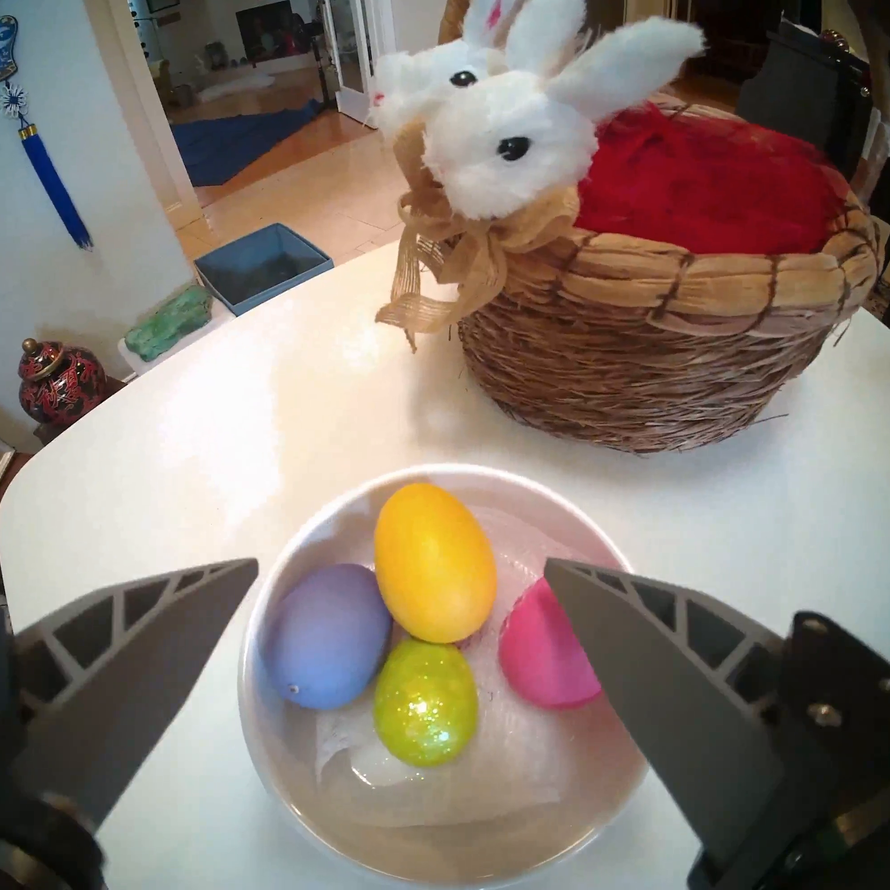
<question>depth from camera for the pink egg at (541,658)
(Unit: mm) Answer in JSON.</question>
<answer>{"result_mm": 132}</answer>
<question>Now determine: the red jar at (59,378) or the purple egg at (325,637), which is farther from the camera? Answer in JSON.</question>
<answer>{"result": "red jar"}</answer>
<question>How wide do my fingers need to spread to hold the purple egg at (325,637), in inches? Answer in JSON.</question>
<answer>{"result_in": 1.5}</answer>
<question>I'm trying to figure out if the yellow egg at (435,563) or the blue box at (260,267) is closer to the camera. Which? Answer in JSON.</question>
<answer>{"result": "yellow egg"}</answer>
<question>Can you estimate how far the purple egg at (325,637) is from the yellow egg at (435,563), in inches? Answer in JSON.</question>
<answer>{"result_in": 1.6}</answer>
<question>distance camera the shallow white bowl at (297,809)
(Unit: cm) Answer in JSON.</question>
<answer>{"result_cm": 11.0}</answer>
